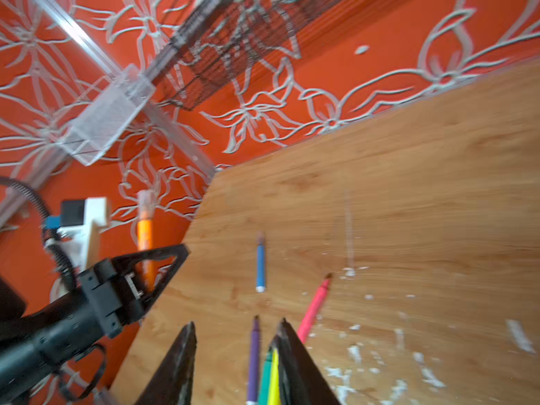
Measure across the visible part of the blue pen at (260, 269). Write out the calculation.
Real span ≈ 13.8 cm
Endpoints: (260, 231), (260, 292)
Span in the image = 292 - 231 = 61 px
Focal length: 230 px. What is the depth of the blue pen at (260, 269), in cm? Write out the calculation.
Depth = focal length · real span / span in the image = 230 · 13.8 / 61 = 52.0 cm
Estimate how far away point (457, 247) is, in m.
0.303
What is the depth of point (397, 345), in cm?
28.7
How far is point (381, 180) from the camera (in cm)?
43.2
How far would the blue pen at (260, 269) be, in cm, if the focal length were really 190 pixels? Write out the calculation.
Depth = focal length · real span / span in the image = 190 · 13.8 / 61 = 43.0 cm
